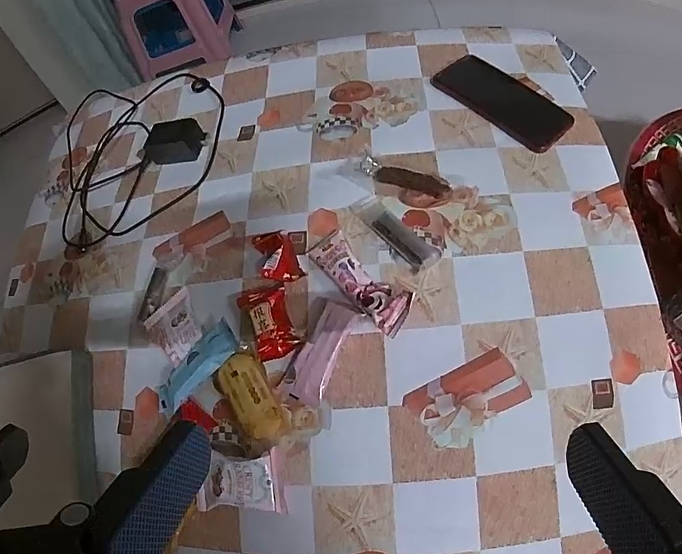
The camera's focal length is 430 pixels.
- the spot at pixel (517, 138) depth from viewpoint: 40.1 cm
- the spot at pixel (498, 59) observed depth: 45.9 cm
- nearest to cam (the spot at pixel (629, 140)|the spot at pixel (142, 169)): the spot at pixel (142, 169)
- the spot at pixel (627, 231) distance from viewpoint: 34.2 cm
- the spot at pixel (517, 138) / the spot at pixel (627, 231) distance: 14.7 cm
